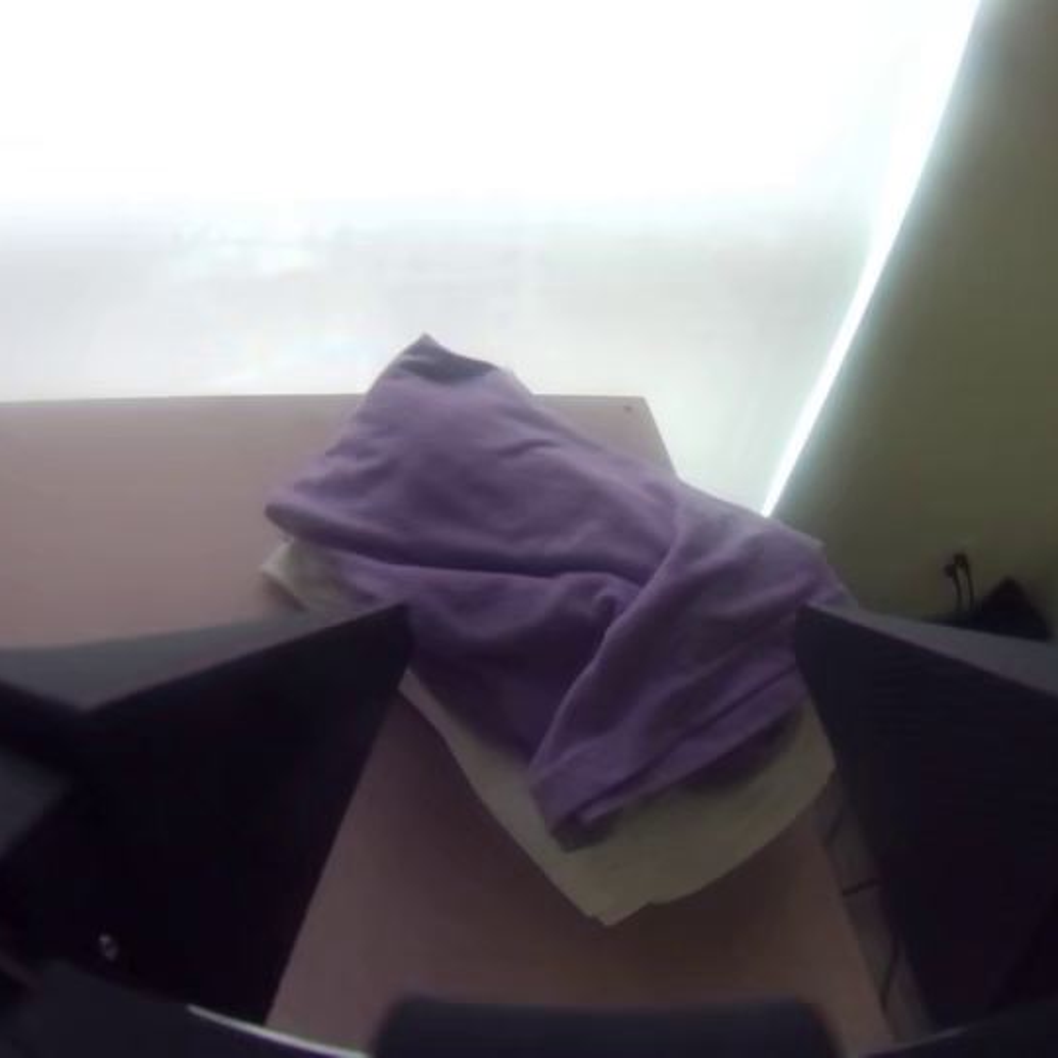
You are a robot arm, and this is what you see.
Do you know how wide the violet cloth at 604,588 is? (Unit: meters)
0.153 m

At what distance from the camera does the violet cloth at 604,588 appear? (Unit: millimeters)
284 mm

